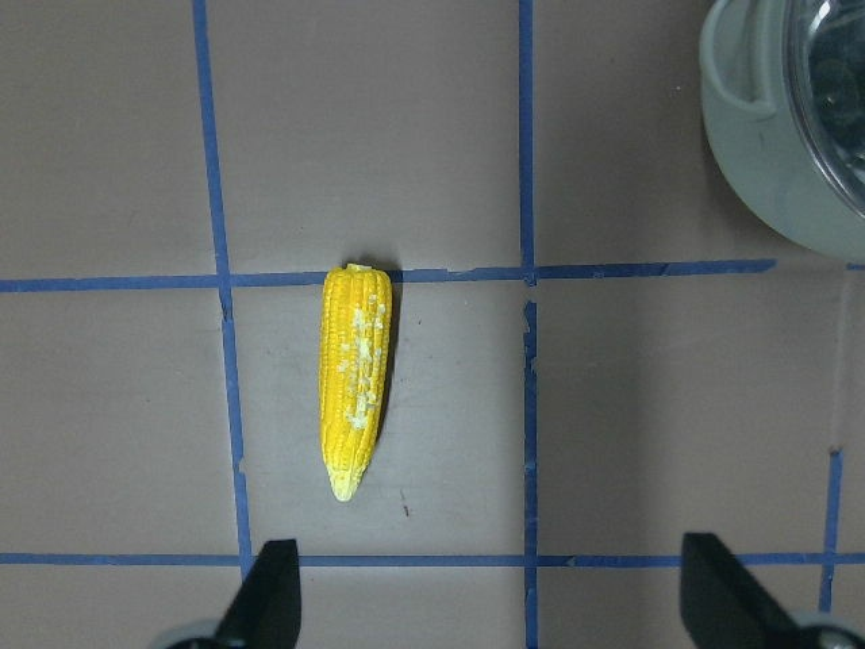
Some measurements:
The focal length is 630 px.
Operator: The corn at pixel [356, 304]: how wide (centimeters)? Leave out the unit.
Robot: 4.5
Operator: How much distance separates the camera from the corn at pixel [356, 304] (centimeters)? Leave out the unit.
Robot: 44.0
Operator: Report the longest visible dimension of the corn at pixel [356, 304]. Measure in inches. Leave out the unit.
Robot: 6.9
